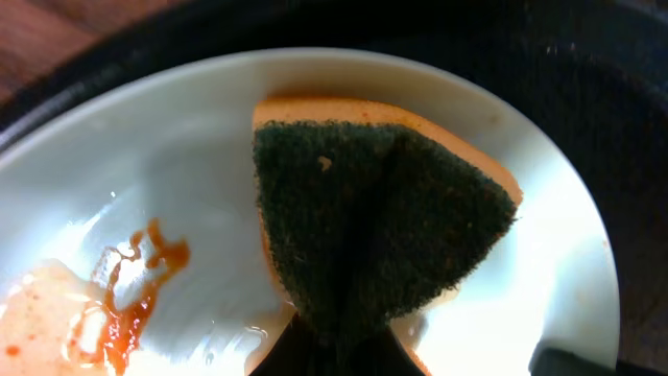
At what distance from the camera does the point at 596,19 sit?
0.297 feet

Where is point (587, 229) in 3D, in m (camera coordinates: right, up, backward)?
(0.076, -0.012, -0.102)

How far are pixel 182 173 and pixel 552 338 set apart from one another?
5.06 inches

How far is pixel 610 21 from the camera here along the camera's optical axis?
9.1 cm

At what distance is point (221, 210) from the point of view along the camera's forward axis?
0.090 metres

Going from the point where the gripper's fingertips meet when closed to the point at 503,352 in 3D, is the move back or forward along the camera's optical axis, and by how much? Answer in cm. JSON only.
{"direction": "forward", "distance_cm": 2.2}

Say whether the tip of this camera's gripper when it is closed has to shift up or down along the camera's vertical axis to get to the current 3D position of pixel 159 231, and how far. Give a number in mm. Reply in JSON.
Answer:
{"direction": "up", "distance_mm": 23}

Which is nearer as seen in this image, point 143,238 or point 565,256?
point 143,238

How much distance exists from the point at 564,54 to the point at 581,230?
5.2 cm

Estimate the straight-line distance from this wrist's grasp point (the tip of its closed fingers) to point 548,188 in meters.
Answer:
0.070

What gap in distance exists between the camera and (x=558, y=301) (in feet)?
0.370

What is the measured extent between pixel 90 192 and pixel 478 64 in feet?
0.343

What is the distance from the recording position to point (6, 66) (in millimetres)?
73

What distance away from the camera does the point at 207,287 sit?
3.66 inches

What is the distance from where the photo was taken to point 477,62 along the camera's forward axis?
93 mm

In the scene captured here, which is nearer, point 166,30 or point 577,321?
point 166,30

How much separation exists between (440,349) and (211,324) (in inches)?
2.96

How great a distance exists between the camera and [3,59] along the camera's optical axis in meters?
0.072

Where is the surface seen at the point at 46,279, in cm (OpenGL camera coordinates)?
(-6.9, -2.1, -7.9)

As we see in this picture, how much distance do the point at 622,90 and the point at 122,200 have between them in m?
0.141

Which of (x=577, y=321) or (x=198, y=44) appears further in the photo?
(x=577, y=321)

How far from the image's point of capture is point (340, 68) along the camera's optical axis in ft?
0.275

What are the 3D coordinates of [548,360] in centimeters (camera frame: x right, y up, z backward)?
(7.1, -5.8, -11.3)

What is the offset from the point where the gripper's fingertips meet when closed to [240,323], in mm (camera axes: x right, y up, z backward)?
(-27, -5, -2)

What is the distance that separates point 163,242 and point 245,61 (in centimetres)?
5.1
